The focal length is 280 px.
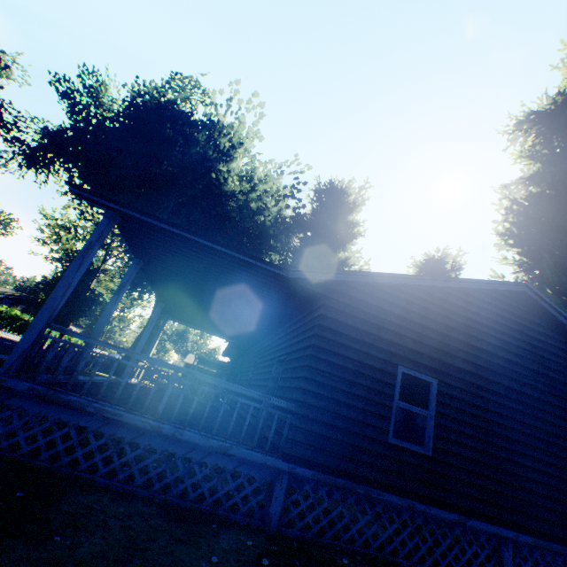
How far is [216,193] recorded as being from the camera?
2580cm

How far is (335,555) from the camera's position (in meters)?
4.83

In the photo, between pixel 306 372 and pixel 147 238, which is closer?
pixel 306 372

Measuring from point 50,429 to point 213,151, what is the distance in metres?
24.5

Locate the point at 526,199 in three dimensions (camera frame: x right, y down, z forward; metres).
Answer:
(11.78, -4.06, 13.73)

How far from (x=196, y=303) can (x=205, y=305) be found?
1.39 ft

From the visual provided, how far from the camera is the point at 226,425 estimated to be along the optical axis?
836 centimetres

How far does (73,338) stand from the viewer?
53344 millimetres

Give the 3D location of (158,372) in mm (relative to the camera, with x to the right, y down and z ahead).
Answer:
(-2315, 1644, 5234)

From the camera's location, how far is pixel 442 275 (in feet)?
74.6

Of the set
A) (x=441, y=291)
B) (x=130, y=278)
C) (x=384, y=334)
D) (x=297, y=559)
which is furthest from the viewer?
(x=130, y=278)

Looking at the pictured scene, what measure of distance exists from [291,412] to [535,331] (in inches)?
286

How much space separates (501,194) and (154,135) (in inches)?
910

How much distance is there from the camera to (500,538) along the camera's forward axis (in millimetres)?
5906

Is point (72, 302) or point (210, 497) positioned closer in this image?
point (210, 497)

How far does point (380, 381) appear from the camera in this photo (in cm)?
623

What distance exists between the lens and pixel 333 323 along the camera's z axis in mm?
6379

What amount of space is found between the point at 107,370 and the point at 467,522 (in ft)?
97.4

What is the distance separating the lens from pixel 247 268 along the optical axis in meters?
6.48

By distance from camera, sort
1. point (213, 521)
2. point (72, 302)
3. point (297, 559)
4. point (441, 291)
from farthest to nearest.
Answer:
point (72, 302), point (441, 291), point (213, 521), point (297, 559)

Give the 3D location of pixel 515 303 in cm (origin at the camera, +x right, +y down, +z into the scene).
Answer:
(654, 56, 801)

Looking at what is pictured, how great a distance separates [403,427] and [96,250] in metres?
17.6

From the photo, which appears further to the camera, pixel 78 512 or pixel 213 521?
pixel 213 521
